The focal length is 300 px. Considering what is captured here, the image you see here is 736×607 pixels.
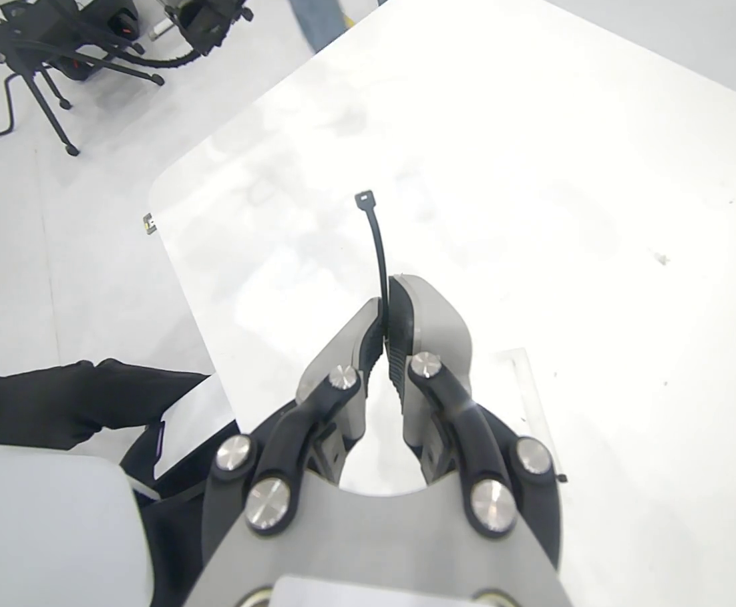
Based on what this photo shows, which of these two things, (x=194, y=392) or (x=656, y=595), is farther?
(x=194, y=392)

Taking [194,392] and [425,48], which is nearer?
[425,48]

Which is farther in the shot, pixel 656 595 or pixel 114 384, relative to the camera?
pixel 114 384

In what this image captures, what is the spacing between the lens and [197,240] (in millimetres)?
406

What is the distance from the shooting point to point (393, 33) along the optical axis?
41.9cm

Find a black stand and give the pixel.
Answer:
[46, 76]

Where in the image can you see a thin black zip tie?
(379, 246)

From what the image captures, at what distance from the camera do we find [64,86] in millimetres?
2140

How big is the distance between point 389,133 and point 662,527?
446 mm

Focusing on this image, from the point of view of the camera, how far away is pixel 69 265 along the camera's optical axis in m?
1.576

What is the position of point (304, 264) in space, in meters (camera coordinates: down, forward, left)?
(-0.046, 0.346, 0.072)

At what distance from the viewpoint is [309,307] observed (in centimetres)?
32.9

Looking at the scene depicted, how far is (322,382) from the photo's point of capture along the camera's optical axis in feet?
0.283

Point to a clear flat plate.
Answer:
(527, 392)

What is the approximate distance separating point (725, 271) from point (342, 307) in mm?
335

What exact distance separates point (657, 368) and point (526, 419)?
10.9 centimetres

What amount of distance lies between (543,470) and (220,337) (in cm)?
35.2

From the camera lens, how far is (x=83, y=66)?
6.590ft

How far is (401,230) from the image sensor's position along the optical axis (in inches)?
12.72

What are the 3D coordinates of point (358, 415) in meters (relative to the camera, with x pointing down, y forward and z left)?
(0.032, 0.088, 0.002)
